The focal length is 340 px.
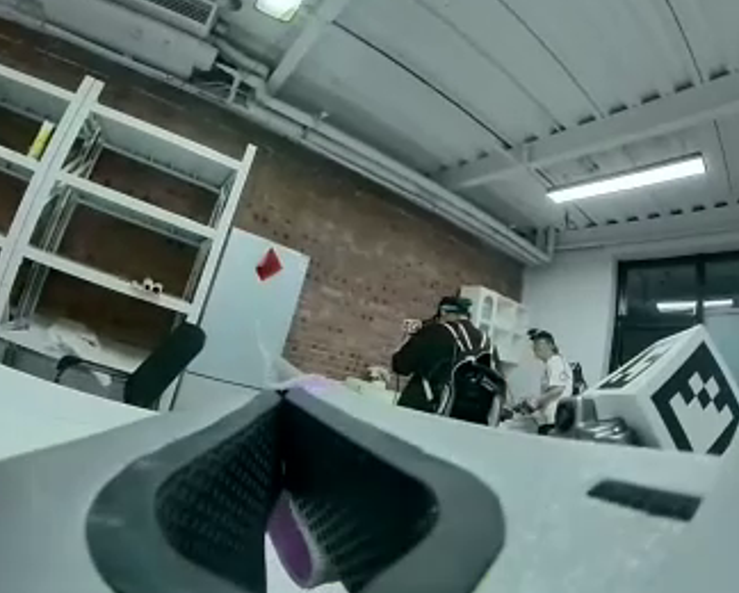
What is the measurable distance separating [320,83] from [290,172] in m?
0.760

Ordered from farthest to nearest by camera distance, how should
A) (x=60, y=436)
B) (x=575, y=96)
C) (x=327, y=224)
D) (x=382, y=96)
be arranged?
(x=327, y=224)
(x=382, y=96)
(x=575, y=96)
(x=60, y=436)

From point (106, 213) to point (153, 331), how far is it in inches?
34.95

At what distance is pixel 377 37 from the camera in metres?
1.810

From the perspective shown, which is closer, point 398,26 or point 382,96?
point 398,26

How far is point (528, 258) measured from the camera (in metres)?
4.299

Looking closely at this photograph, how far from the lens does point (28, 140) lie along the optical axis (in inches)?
55.46

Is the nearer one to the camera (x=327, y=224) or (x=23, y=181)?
(x=23, y=181)

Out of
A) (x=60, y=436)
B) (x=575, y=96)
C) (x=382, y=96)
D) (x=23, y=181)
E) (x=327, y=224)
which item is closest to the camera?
(x=60, y=436)

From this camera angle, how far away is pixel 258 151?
2.449m

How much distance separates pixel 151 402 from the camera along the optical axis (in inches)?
40.25

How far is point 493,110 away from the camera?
2354 mm

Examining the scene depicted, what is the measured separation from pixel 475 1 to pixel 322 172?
1760 mm

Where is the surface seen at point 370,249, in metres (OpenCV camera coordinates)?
(0.017, -0.416, 3.133)

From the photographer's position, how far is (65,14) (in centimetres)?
121.2

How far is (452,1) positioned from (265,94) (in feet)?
4.416

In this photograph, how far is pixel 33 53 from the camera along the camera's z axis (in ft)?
4.267

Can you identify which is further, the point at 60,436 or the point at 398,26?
the point at 398,26

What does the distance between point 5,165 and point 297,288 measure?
82.17 inches

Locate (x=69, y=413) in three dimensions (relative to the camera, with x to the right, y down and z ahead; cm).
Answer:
(-60.2, 28.7, 55.6)

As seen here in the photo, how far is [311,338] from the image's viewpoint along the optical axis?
2.846 metres

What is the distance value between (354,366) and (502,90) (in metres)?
2.458

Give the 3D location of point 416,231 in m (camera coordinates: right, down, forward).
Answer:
(0.473, -0.631, 3.452)
